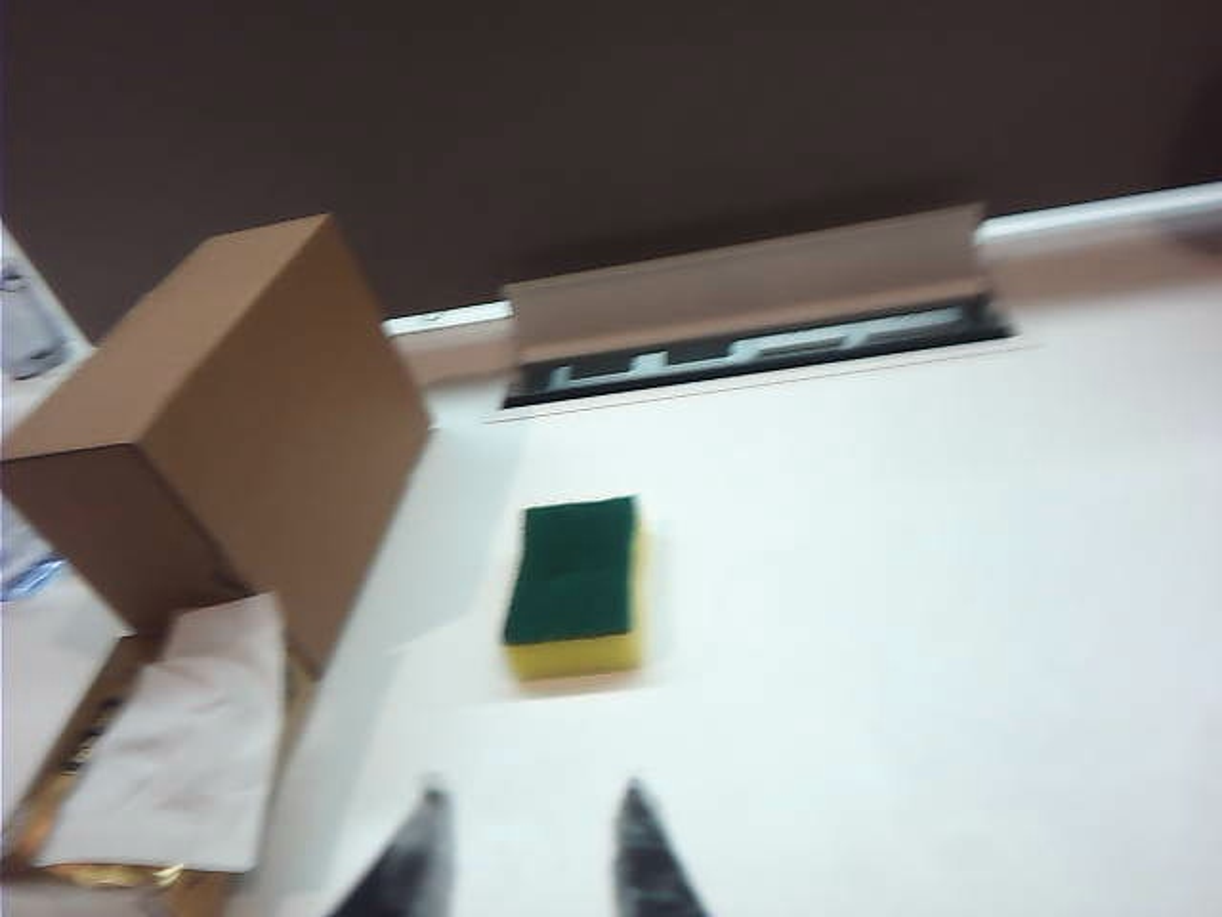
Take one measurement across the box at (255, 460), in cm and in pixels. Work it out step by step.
True size ≈ 23.3 cm
Edges: (112, 604), (382, 334)
Size in pixels = sqrt((382 - 112)^2 + (604 - 334)^2) = 382 px
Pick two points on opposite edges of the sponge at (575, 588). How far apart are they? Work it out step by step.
True size ≈ 6.9 cm
Edges: (514, 588), (638, 588)
Size in pixels = 638 - 514 = 124 px
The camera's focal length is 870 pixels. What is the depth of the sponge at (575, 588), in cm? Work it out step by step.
Depth = focal length * true size / size in pixels = 870 * 6.9 / 124 = 48.4 cm
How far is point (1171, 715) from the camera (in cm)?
36.3
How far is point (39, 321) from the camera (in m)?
0.874
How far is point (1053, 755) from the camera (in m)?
0.361
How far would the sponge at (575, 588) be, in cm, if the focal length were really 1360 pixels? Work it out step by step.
Depth = focal length * true size / size in pixels = 1360 * 6.9 / 124 = 75.7 cm
